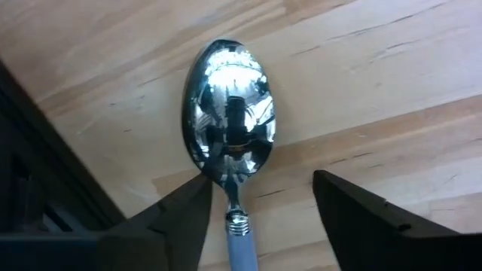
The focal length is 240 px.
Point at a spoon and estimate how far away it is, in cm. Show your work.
Position in the image: (228, 106)
Edge pixels: (190, 155), (268, 155)
Size in the image = 268 - 190 = 78 px
Real size ≈ 2.8 cm
Depth = focal length · real size / size in the image = 240 · 2.8 / 78 = 8.6 cm
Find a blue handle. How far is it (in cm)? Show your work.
Position in the image: (243, 259)
Edge pixels: (229, 253), (254, 250)
Size in the image = √((254 - 229)² + (253 - 250)²) = 25 px
Real size ≈ 1.2 cm
Depth = focal length · real size / size in the image = 240 · 1.2 / 25 = 11.5 cm
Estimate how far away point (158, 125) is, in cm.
10.5
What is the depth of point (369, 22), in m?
0.07
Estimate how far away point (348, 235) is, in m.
0.08
